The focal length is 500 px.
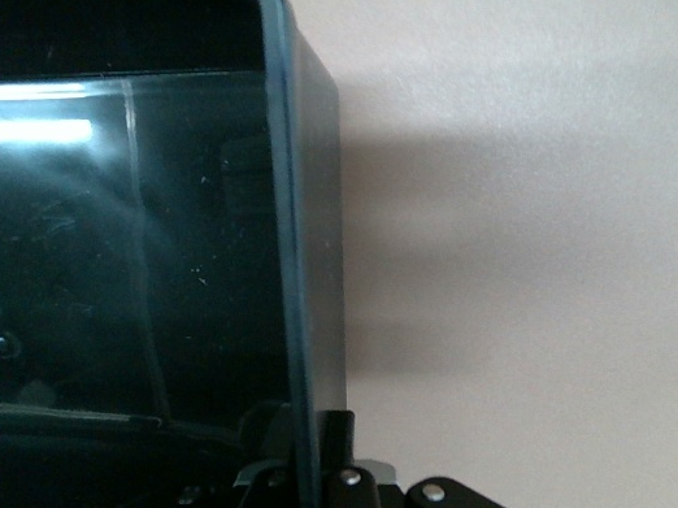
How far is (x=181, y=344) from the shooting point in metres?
0.225

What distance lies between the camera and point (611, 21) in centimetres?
20.2

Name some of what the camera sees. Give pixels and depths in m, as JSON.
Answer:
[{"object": "box", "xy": [111, 254], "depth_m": 0.218}]

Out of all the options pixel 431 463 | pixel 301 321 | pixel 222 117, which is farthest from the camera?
pixel 431 463

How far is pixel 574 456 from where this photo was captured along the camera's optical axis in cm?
24.8

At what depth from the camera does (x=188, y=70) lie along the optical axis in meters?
0.188

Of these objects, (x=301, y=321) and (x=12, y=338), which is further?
(x=12, y=338)

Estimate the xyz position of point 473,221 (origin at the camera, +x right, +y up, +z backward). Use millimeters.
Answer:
(62, 15, -231)

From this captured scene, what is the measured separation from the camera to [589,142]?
21.4 cm

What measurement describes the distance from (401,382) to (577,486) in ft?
0.346

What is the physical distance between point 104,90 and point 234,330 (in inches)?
4.28

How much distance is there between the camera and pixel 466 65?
0.709 feet

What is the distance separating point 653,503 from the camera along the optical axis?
247 millimetres

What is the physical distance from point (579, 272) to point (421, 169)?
87 millimetres

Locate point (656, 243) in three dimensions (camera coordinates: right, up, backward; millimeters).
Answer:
(143, 5, -219)

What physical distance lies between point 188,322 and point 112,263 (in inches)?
1.63

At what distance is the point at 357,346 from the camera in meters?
0.255

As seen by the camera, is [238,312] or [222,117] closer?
[222,117]
